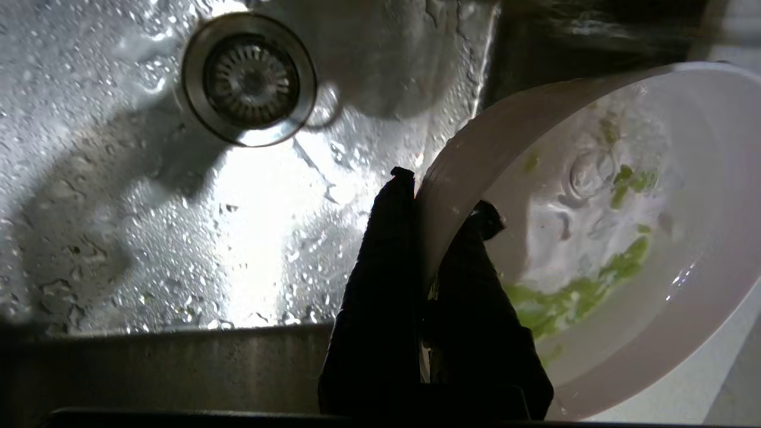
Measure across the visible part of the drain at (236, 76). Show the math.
True size ≈ 12.1 cm
Edge pixels: (183, 63), (314, 96)
Size in the image = √((314 - 183)² + (96 - 63)²) = 135 px
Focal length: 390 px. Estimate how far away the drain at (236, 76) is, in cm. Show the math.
Depth = focal length × true size / size in the image = 390 × 12.1 / 135 = 35.0 cm
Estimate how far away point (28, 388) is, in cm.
37.1
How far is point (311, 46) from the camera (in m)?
0.373
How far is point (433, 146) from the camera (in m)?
0.433
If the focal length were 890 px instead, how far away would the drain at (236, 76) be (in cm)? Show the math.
Depth = focal length × true size / size in the image = 890 × 12.1 / 135 = 79.8 cm
